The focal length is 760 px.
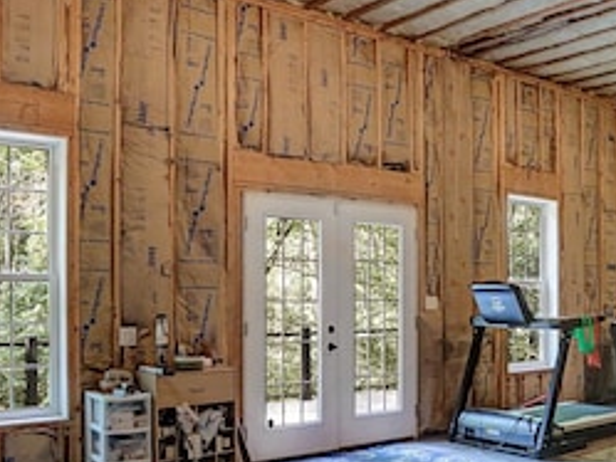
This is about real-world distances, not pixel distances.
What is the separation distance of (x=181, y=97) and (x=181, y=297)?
4.80 feet

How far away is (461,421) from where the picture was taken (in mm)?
6737

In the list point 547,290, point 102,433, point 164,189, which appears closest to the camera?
point 102,433

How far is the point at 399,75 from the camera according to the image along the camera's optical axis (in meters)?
7.14

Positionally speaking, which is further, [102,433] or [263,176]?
[263,176]

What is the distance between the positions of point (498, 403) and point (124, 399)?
170 inches

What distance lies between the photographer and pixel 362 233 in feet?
22.0

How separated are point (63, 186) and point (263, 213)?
5.39 ft

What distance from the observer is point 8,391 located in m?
4.74

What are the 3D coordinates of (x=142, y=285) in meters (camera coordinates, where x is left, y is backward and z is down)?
(1.18, -5.29, 0.39)

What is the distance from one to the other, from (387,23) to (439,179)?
4.94ft

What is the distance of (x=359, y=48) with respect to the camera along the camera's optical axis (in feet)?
22.4

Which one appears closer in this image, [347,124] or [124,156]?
[124,156]

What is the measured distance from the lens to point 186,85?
223 inches

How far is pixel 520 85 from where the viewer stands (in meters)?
8.34

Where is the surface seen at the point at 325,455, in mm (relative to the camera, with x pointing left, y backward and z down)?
(-134, -6120, 1855)

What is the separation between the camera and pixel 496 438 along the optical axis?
6.50 meters

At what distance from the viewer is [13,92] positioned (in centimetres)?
480

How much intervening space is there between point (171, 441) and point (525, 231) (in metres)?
5.00

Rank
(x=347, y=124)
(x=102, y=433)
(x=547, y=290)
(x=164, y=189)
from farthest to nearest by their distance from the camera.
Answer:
(x=547, y=290) → (x=347, y=124) → (x=164, y=189) → (x=102, y=433)

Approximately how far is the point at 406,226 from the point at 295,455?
2318 mm

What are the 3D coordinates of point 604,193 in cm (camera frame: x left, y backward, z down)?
(-342, -926, -39)

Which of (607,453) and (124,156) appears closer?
(124,156)
